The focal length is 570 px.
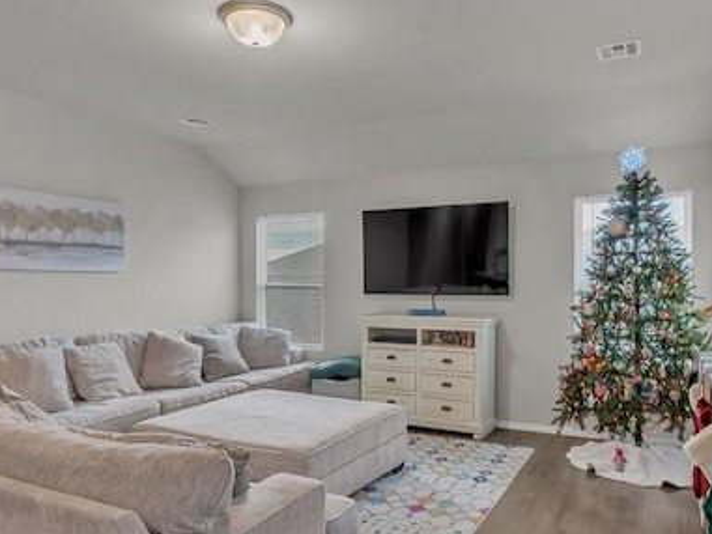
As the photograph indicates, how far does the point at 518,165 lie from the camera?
4999mm

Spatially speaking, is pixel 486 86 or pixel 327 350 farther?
pixel 327 350

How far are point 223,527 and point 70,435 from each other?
532 millimetres

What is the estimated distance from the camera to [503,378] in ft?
16.5

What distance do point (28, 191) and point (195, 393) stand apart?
1.92 meters

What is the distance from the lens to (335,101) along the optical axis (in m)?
4.27

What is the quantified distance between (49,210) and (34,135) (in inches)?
22.1

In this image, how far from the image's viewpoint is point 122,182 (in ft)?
16.6

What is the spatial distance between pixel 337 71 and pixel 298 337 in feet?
10.7

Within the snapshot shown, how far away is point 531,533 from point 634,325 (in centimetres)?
168

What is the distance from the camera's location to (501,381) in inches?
198

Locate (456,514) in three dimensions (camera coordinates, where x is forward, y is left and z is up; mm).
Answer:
(3180, -563, -1373)

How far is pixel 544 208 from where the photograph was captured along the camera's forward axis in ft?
16.0

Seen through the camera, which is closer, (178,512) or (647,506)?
(178,512)

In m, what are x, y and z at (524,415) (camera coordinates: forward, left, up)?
(4.92, -1.46, -1.28)

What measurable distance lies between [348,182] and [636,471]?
3.61m

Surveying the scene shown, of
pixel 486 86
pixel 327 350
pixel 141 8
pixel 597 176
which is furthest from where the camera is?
pixel 327 350

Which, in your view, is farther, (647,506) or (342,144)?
(342,144)

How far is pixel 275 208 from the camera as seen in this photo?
20.5ft

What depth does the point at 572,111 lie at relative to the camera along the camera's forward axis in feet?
13.9

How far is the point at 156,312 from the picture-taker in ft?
17.5

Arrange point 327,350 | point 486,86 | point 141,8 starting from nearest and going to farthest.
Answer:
1. point 141,8
2. point 486,86
3. point 327,350

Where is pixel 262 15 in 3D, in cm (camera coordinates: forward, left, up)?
(273, 44, 119)
